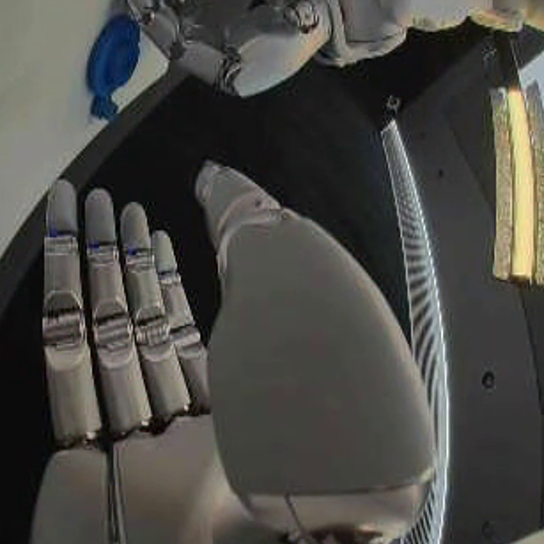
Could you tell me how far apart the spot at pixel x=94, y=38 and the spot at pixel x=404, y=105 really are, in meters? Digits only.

3.460

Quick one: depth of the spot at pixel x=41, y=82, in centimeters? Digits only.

8.2

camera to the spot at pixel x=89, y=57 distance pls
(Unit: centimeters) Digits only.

11.5

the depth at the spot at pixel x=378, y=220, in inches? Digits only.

75.2

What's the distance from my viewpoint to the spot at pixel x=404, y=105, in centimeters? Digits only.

257.3

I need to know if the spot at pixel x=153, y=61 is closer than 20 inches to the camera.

Yes

